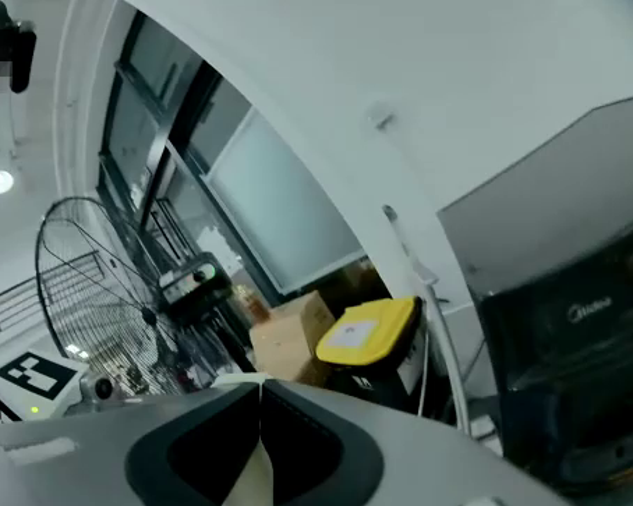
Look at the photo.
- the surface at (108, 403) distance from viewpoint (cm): 8
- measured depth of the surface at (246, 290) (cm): 133
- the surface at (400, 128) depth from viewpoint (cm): 77
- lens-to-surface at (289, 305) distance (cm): 135
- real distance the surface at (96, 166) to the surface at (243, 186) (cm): 367
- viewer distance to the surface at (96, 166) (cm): 247
